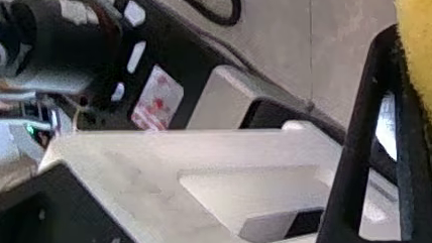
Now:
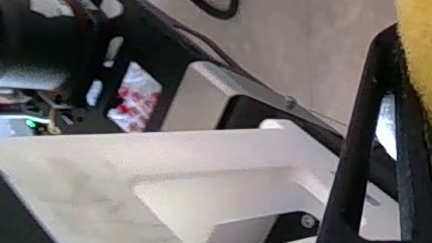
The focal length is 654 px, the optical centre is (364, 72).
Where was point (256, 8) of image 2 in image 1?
[259, 16]
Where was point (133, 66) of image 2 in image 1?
[157, 70]
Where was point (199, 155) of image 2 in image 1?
[233, 153]
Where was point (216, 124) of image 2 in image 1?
[239, 125]
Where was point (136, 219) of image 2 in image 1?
[187, 208]
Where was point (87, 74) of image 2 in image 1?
[111, 77]
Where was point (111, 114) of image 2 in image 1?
[134, 116]
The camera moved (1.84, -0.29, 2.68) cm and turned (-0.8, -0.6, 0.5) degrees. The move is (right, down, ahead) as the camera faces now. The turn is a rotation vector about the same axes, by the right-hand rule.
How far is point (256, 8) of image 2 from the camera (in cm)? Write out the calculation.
Match in image 1: (259, 16)
Lens distortion: small
Without the rotation = (259, 16) rotated by (0.8, 0.6, -0.5) degrees = (265, 8)
Parallax in x = 265 - 256 = 9 px, too small to triangulate
Depth by eye: about 175.9 cm
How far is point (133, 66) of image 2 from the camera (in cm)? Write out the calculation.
Match in image 1: (157, 70)
Lens distortion: small
Without the rotation = (157, 70) rotated by (0.8, 0.6, -0.5) degrees = (164, 63)
Parallax in x = 164 - 133 = 31 px
Pixels from centre = 164 - 364 = -200 px
Depth = (focal length * move right - pixels from centre * move ahead) / parallax = (654 * 1.84 - (-200) * 2.68) / 31 = (1203.36 - (-536)) / 31 = 1739.36 / 31 = 56.1 cm
